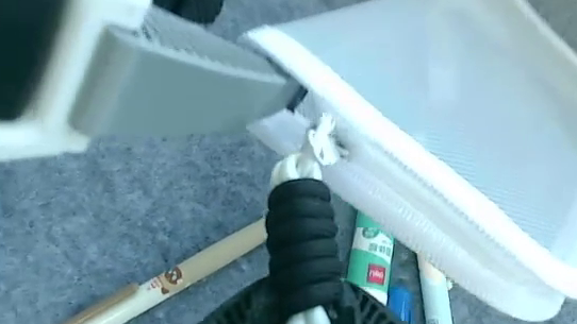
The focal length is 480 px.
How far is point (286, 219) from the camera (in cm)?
11.6
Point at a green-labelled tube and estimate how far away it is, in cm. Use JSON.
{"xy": [373, 253], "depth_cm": 21.6}
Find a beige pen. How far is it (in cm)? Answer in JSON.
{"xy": [143, 299], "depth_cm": 20.5}
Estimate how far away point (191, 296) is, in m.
0.217
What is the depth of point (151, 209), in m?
0.230
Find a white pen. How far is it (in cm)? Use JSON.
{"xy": [437, 313], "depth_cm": 22.0}
